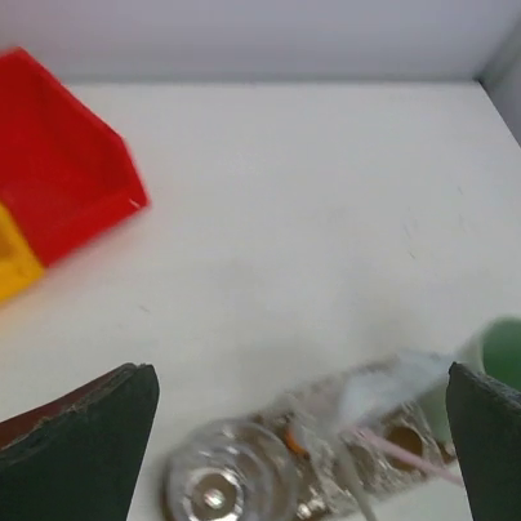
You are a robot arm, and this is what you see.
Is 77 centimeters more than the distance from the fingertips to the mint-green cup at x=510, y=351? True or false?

true

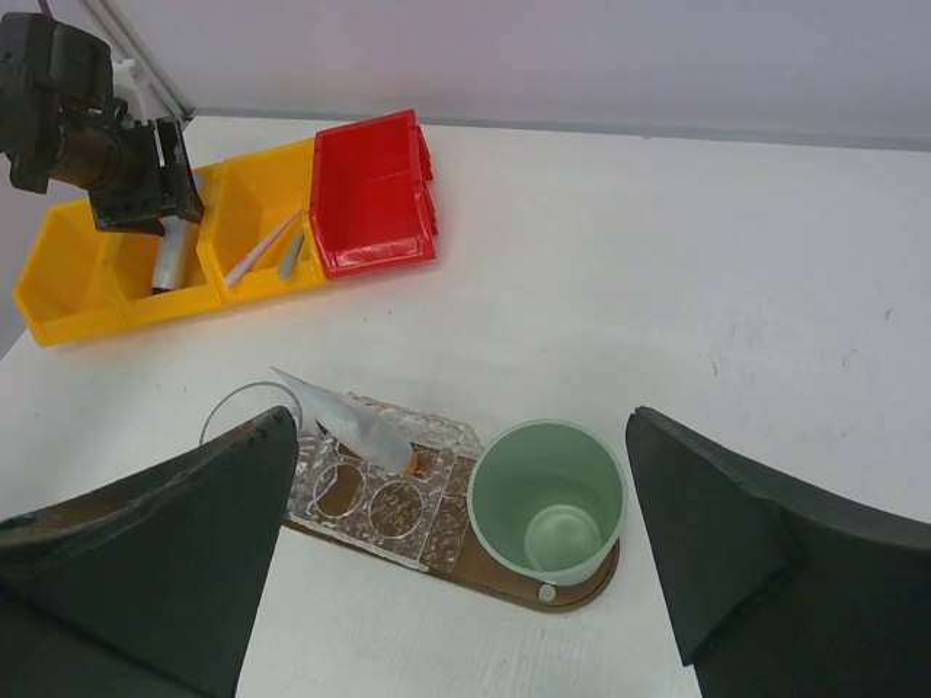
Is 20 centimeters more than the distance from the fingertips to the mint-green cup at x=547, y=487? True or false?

false

